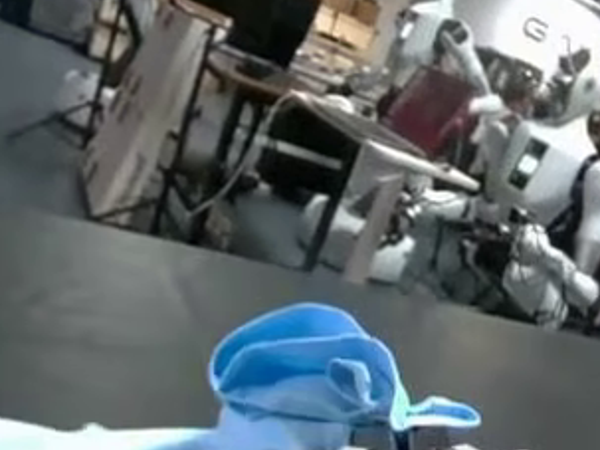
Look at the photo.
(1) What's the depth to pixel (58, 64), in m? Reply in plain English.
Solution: That's 5.06 metres.
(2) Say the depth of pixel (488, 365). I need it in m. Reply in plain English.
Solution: About 0.62 metres.
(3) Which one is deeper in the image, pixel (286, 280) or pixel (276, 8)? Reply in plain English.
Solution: Pixel (276, 8).
